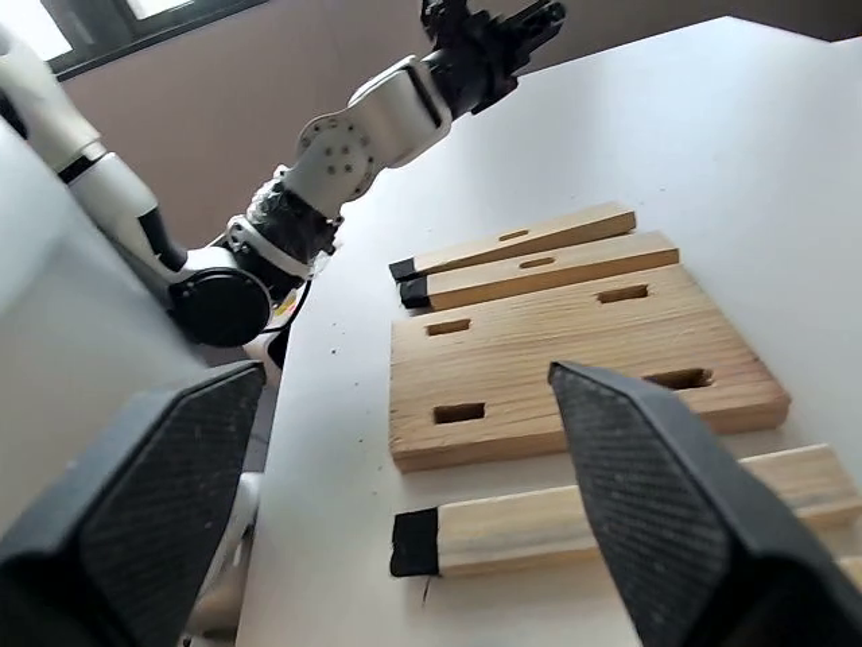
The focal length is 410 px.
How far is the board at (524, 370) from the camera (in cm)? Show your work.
Real size: about 23.6 cm
Opposite edges: (390, 386), (745, 344)
Apparent size = sqrt((745 - 390)^2 + (386 - 344)^2) = 357 px
Distance = focal length * real size / apparent size = 410 * 23.6 / 357 = 27.1 cm
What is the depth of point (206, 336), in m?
0.288
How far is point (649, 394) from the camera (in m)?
0.072
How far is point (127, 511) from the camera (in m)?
0.058
